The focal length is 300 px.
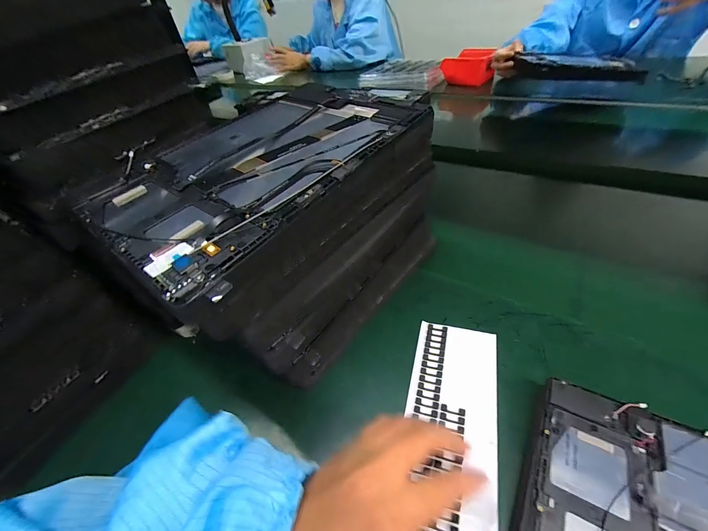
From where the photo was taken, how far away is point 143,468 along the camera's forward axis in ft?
0.56

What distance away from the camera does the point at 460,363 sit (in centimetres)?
27.6

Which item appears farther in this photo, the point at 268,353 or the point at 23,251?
the point at 23,251

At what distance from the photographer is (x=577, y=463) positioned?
19.5cm

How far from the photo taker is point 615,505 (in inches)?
7.00

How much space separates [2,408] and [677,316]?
23.57 inches

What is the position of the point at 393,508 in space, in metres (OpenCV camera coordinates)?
(0.019, 0.118, 0.145)

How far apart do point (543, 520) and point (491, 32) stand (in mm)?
2079

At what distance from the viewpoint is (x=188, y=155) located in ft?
0.77

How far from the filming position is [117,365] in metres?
0.29

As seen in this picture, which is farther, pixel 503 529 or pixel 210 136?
pixel 210 136

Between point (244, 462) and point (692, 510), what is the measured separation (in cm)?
25.8

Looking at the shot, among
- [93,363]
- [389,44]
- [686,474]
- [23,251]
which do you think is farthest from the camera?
[389,44]

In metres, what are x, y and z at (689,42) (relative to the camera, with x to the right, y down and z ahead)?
(0.914, -0.608, 0.818)

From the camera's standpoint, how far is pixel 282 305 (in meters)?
0.20

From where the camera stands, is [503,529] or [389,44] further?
[389,44]

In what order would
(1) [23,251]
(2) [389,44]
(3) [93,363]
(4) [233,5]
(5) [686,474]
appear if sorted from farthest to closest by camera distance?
(4) [233,5] → (2) [389,44] → (3) [93,363] → (1) [23,251] → (5) [686,474]

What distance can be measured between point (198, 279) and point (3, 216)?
0.20 meters

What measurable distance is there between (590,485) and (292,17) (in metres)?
1.85

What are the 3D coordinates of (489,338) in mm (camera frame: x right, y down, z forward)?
(130, 70, 289)

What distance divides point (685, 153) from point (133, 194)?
3.670ft

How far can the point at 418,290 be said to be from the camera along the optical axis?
343mm

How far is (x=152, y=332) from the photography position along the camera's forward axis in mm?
313
